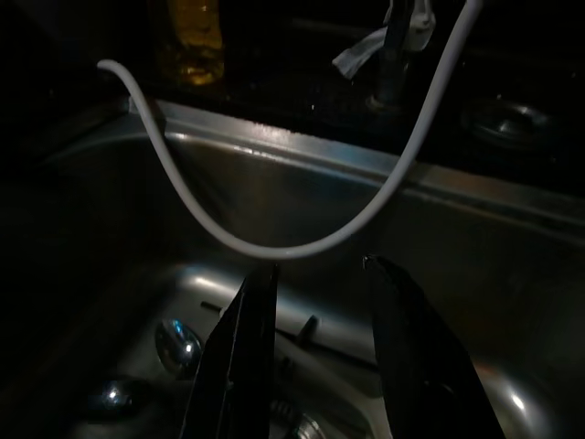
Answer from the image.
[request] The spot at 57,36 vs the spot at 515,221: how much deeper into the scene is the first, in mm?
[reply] 83 mm
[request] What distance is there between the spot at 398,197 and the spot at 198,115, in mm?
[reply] 212 mm
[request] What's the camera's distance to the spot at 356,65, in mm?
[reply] 303 mm
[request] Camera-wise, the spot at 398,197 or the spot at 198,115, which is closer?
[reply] the spot at 398,197
